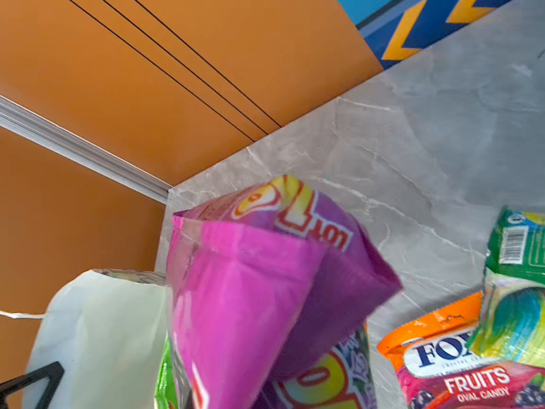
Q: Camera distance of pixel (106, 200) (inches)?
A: 30.4 in.
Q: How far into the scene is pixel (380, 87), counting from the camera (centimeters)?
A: 53.9 cm.
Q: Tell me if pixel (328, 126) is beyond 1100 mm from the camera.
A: No.
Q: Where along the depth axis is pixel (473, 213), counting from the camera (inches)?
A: 15.4 in.
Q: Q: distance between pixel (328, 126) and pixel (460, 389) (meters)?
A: 0.390 m.
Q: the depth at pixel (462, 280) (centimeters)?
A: 37.2 cm.
